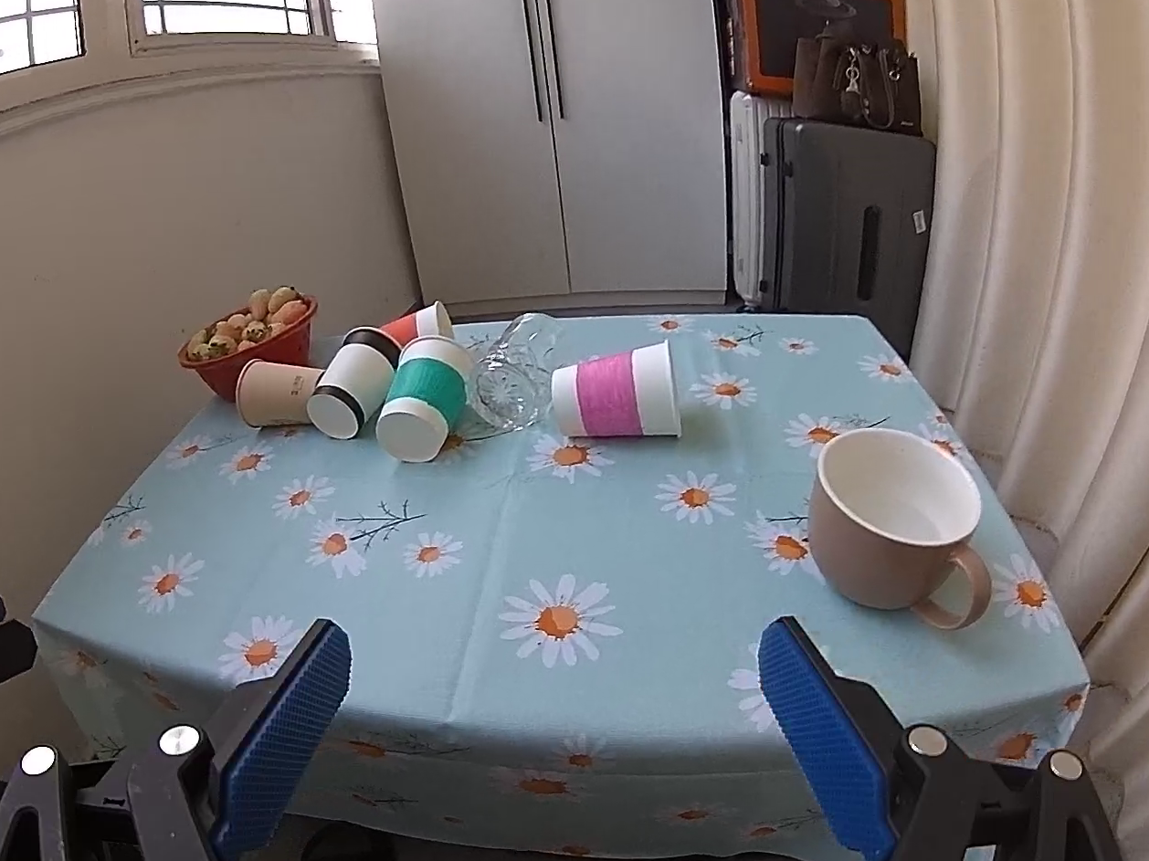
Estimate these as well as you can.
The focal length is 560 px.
Can you tell me if the tan cup at column 894, row 508 is right or left of the green-banded paper cup at column 422, row 409 in this shot?
[A] left
[B] right
[B] right
Quick one: the green-banded paper cup at column 422, row 409 narrower than 6 inches?
[A] Yes
[B] No
[A] Yes
